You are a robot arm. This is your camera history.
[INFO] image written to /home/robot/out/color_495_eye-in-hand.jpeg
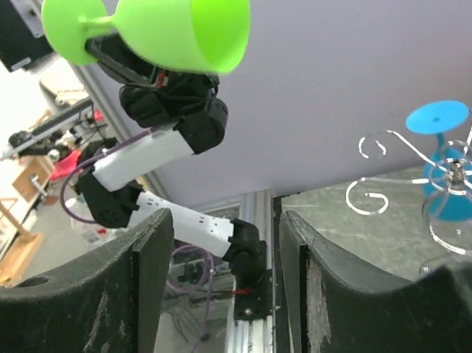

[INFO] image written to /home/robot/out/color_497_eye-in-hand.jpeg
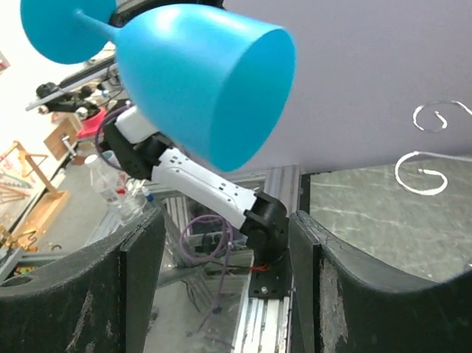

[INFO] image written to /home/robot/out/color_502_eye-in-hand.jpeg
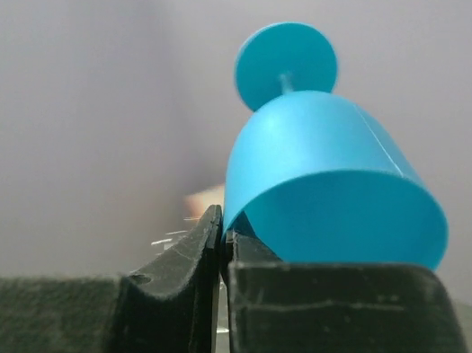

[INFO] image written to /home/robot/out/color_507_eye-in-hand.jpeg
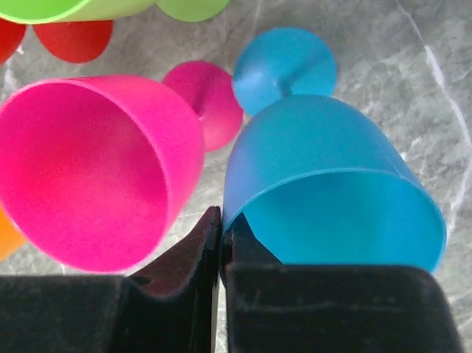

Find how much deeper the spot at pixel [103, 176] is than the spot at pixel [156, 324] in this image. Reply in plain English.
I'd say 156 mm.

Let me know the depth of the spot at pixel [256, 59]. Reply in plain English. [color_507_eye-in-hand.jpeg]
255 mm or so.

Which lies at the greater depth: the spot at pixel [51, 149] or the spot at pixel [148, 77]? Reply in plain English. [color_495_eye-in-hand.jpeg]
I think the spot at pixel [51, 149].

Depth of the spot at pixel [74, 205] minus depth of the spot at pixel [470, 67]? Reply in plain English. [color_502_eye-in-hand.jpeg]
Approximately 341 mm.

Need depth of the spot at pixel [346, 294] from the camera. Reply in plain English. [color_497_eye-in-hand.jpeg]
Estimated at 69 mm.

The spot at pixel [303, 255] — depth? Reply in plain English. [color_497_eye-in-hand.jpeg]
About 111 mm.

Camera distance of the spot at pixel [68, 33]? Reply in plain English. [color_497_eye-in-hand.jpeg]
About 249 mm.

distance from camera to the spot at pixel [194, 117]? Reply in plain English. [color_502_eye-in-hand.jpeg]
About 921 mm.

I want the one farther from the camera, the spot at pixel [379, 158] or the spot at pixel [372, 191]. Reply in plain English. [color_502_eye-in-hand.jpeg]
That would be the spot at pixel [372, 191].

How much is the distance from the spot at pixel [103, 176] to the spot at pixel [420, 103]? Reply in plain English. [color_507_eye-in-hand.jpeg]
Close to 223 mm.

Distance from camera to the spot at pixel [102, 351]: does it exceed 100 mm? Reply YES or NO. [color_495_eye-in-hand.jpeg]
NO

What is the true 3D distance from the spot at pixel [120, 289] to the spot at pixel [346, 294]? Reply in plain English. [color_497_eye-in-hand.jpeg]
Approximately 58 mm.

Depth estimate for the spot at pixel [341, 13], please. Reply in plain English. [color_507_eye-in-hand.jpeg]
Approximately 244 mm.

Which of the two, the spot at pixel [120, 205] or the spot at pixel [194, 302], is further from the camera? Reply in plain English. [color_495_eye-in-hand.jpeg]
That's the spot at pixel [194, 302].

